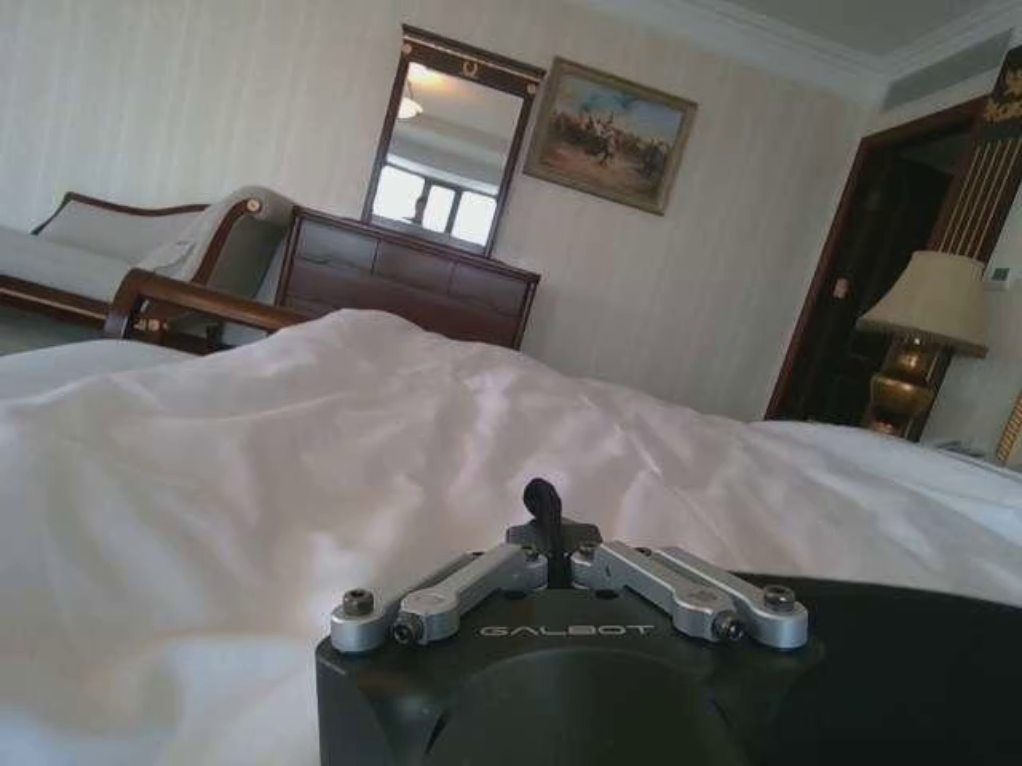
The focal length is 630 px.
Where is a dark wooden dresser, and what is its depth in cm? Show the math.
Location: (342, 262)
Edges: (286, 256), (528, 318)
Size in the image = sqrt((528 - 286)**2 + (318 - 256)**2) = 250 px
True size ~ 114.0 cm
Depth = focal length * true size / size in the image = 630 * 114.0 / 250 = 287.3 cm
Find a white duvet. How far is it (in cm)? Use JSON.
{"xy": [194, 509], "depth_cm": 28.2}
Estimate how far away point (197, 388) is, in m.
0.45
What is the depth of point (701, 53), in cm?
333.6
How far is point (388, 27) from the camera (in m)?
3.17
